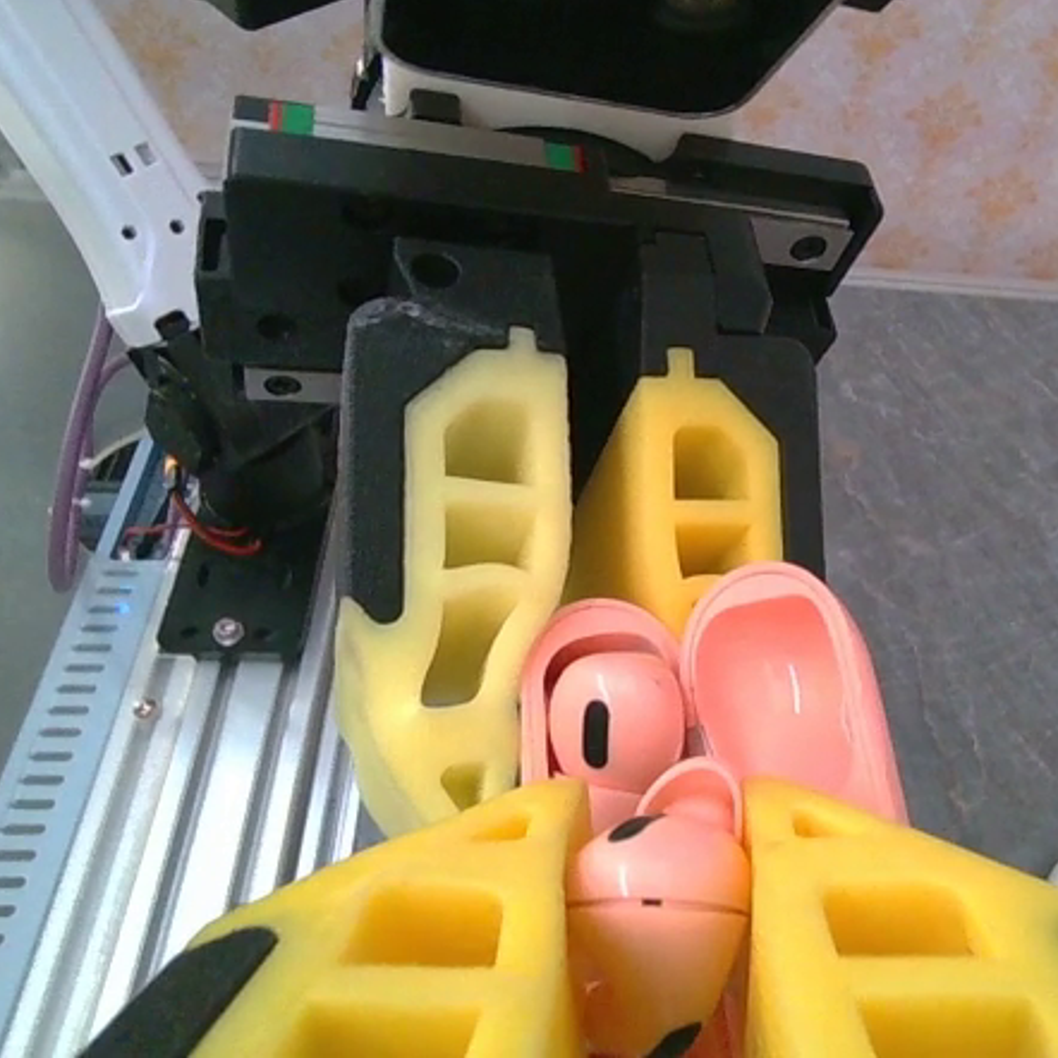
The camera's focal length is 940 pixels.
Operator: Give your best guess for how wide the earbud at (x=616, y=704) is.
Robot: 1.5 cm.
